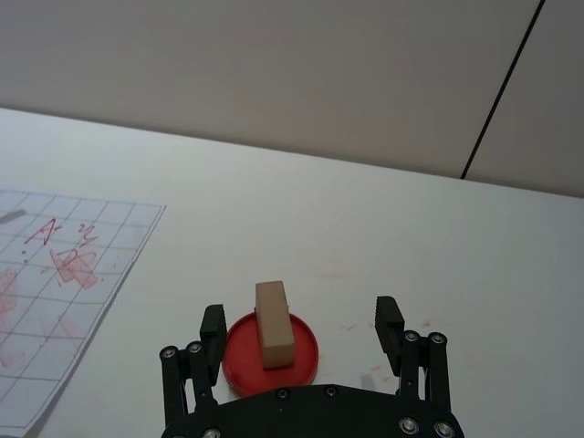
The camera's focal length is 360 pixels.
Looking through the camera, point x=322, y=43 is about 0.35m away.
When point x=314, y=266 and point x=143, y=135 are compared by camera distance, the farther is point x=143, y=135.
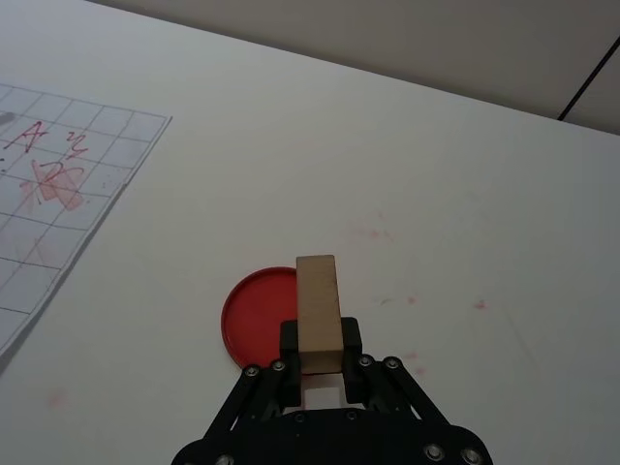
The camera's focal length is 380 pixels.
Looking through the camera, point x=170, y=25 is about 0.37m away.
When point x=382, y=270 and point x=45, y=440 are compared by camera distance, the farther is point x=382, y=270.
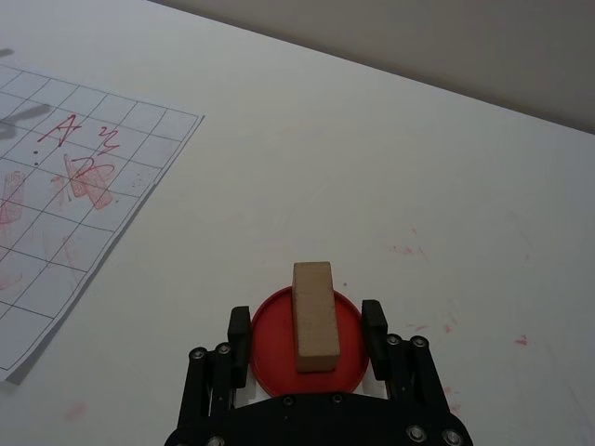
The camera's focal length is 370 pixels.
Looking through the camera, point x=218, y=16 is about 0.36m away.
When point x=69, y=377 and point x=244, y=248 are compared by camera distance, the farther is point x=244, y=248.
